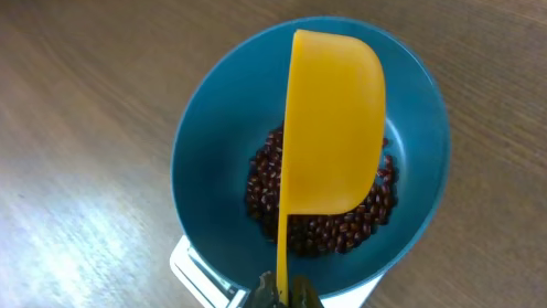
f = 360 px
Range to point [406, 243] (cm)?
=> About 17.0 centimetres from the camera.
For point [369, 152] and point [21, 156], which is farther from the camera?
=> That would be point [21, 156].
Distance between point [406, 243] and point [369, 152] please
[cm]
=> It comes to 8.4 centimetres.
